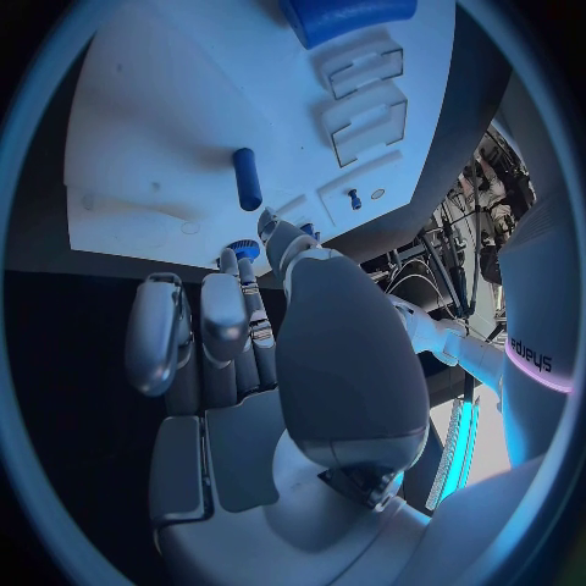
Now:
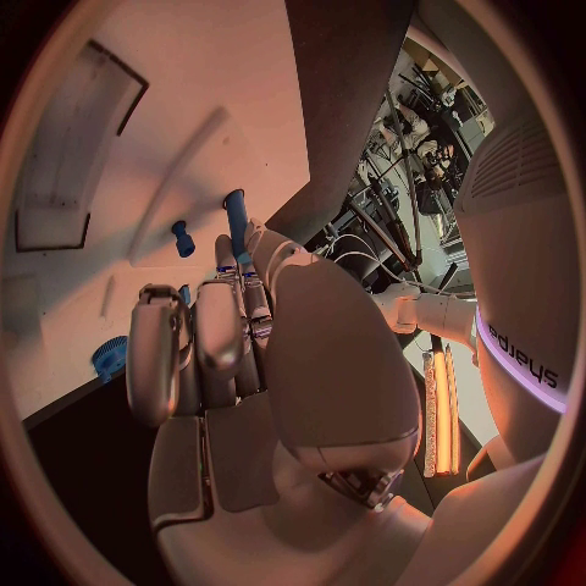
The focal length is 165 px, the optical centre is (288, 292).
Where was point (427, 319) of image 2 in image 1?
[467, 356]
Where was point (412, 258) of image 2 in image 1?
[465, 306]
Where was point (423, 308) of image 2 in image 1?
[465, 346]
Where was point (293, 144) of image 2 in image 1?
[412, 177]
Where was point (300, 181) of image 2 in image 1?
[404, 201]
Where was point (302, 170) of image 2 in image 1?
[408, 194]
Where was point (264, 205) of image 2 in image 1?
[381, 206]
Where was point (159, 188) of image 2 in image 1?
[360, 166]
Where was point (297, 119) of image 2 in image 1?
[419, 165]
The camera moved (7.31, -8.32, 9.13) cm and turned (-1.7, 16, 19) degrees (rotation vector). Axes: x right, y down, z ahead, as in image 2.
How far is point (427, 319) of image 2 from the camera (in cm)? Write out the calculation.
Match in image 1: (467, 356)
Lens distortion: too large to triangulate
Depth: about 35.0 cm
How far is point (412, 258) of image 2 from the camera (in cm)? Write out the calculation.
Match in image 1: (465, 306)
Lens distortion: too large to triangulate
Depth: about 58.0 cm
